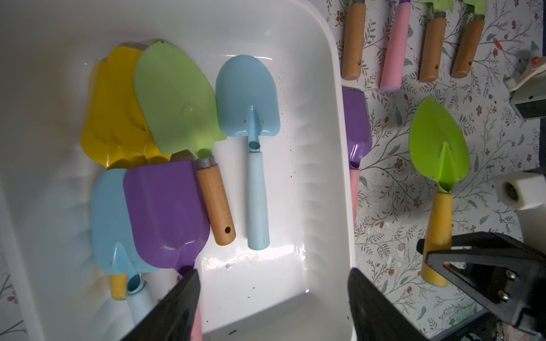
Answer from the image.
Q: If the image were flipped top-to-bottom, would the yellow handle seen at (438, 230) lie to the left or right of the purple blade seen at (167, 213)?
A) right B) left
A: A)
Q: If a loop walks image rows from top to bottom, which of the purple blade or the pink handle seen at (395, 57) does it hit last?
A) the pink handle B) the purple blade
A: B)
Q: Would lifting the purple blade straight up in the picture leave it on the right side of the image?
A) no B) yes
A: A)
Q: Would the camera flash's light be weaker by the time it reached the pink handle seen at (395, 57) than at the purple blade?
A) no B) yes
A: B)
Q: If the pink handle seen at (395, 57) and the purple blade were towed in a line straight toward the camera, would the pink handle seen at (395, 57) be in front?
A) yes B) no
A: B)
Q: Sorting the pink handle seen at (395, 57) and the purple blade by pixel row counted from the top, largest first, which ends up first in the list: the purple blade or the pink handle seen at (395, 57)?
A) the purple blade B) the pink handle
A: A)
